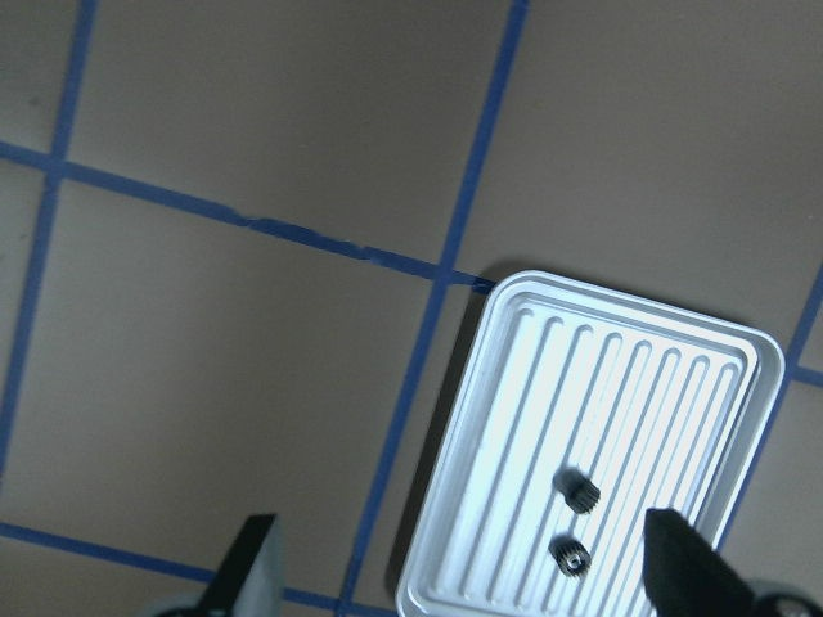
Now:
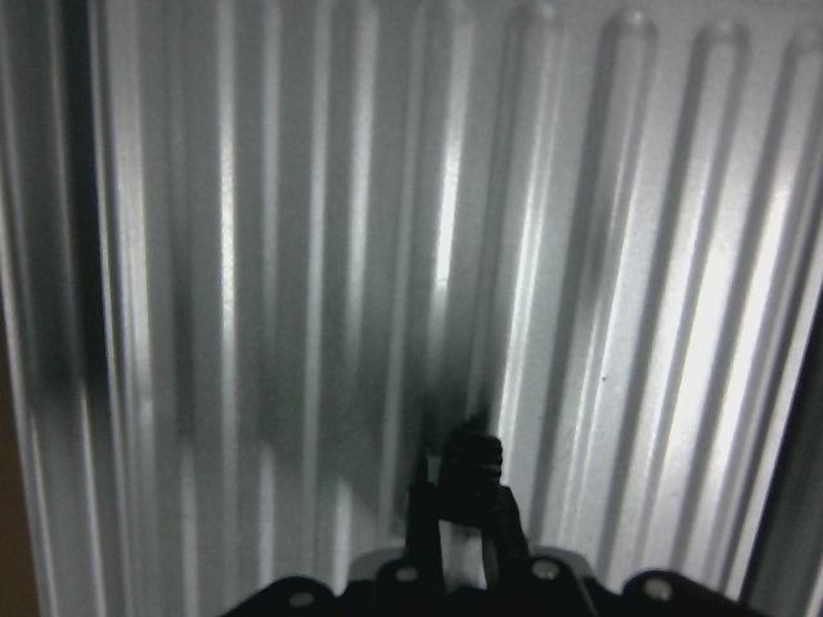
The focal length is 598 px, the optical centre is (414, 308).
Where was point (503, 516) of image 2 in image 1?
on the gripper
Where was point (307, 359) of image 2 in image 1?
[545, 440]
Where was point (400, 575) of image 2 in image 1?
on the gripper
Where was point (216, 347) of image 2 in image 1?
[513, 430]
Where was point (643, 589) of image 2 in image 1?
on the gripper
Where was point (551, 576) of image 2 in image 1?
on the gripper
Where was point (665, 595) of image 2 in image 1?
on the gripper
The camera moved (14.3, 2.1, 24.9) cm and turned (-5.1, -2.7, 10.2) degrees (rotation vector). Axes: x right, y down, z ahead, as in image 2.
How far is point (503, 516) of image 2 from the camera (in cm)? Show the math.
Match in image 1: it moves with the camera, so can't triangulate
Estimated depth ≈ 13.9 cm
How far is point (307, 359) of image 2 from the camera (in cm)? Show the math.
Match in image 1: (545, 440)
Lens distortion: small
With the camera's turn undone = (545, 440) rotated by (5.1, 2.7, -10.2) degrees = (589, 359)
Shift in x = 589 - 307 = 282 px
Pixels from centre = 589 - 414 = 175 px
Depth = (focal length × move right - pixels from centre × move ahead) / shift = (598 × 14.3 - 175 × 24.9) / 282 = (8551.4 - 4357.5) / 282 = 4193.9 / 282 = 14.9 cm
